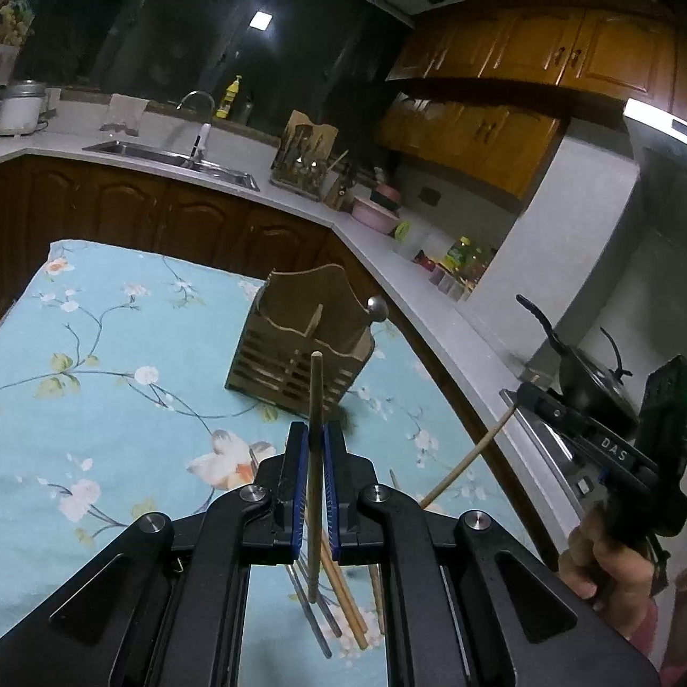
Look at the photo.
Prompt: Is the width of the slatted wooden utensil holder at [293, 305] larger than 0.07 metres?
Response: yes

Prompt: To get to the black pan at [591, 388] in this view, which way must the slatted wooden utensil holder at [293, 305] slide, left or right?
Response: right

